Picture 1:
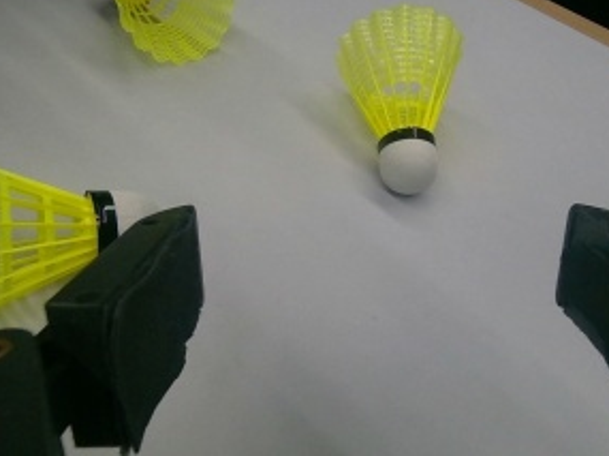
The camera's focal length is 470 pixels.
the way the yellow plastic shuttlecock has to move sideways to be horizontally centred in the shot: left.
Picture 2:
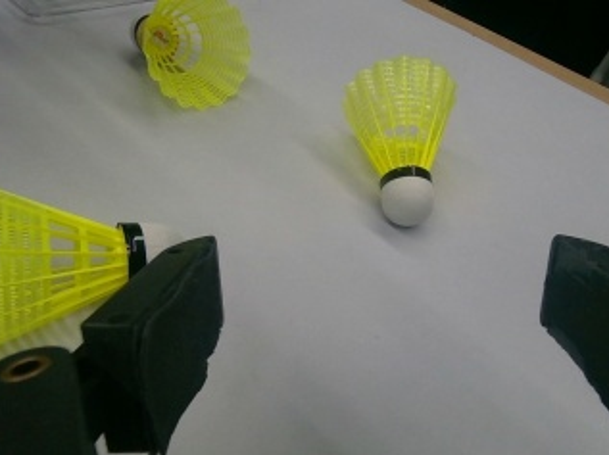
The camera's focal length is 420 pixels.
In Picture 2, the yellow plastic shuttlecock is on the right.
